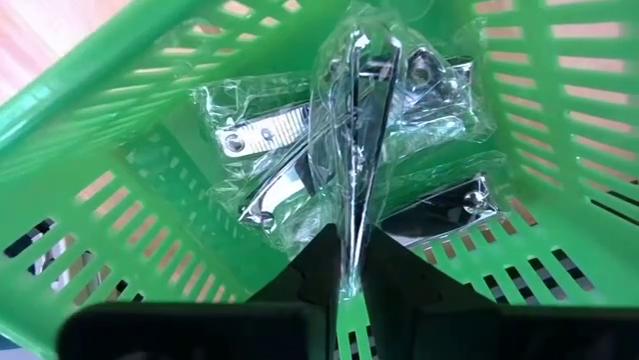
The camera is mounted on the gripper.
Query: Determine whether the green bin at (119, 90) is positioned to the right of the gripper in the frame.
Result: No
